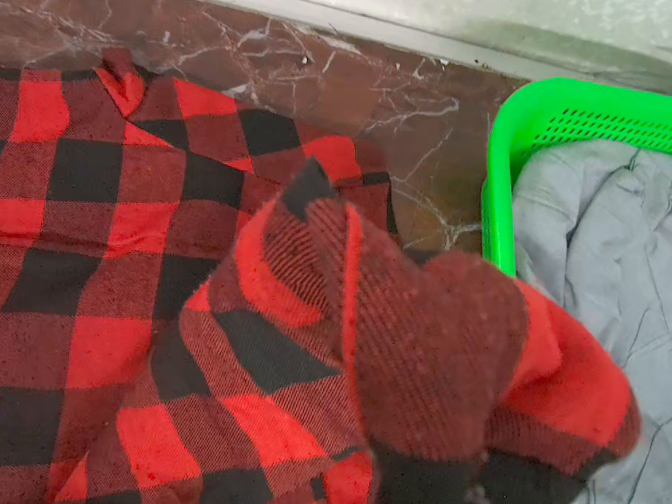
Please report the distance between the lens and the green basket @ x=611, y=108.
33.6 cm

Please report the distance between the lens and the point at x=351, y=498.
35.1 cm

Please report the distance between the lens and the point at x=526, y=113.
32.3 cm

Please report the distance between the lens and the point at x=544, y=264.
35.4 cm

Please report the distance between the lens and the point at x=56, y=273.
34.2 cm

